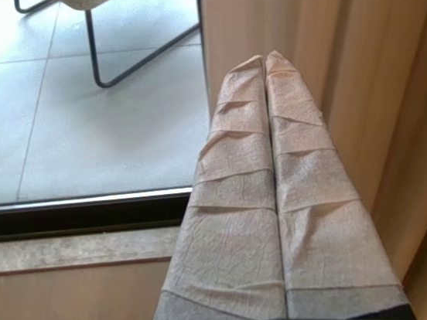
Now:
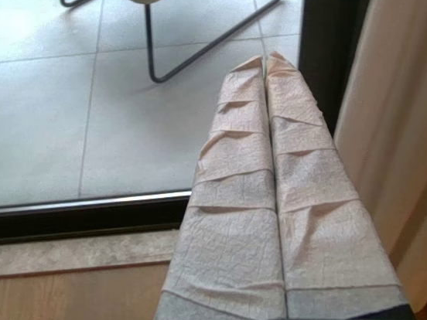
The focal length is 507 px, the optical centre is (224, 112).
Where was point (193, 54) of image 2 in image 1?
[141, 59]
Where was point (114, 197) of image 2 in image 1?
[48, 202]
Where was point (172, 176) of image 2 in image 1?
[109, 180]
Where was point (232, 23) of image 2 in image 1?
[182, 29]
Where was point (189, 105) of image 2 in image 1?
[130, 110]
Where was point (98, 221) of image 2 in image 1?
[30, 225]
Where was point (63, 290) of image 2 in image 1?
out of view
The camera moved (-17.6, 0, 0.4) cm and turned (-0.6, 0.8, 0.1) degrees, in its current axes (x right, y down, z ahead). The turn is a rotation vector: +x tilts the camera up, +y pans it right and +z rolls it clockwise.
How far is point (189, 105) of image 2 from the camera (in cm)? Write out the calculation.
Match in image 1: (130, 110)
Lens distortion: small
Without the rotation = (130, 110) rotated by (0.6, -0.8, -0.1) degrees = (123, 105)
Shift in x = 123 - 189 = -66 px
Pixels from centre = 123 - 224 = -101 px
Depth = (focal length * move right - pixels from centre * move ahead) / shift = (507 * (-17.6) - (-101) * 0.4) / (-66) = (-8923.2 - (-40.4)) / (-66) = -8882.8 / (-66) = 134.6 cm
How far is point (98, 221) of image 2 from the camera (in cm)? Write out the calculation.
Match in image 1: (30, 225)
Lens distortion: small
Without the rotation = (30, 225) rotated by (0.6, -0.8, -0.1) degrees = (22, 220)
Shift in x = 22 - 98 = -76 px
Pixels from centre = 22 - 224 = -202 px
Depth = (focal length * move right - pixels from centre * move ahead) / shift = (507 * (-17.6) - (-202) * 0.4) / (-76) = (-8923.2 - (-80.8)) / (-76) = -8842.4 / (-76) = 116.3 cm
